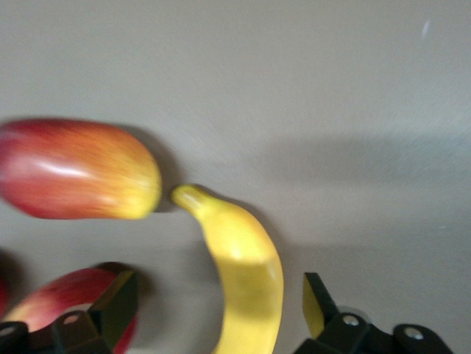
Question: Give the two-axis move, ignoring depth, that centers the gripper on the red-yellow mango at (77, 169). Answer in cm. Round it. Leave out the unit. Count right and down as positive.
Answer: (-8, -7)

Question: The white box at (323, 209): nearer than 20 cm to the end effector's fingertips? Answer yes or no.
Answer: white box not found

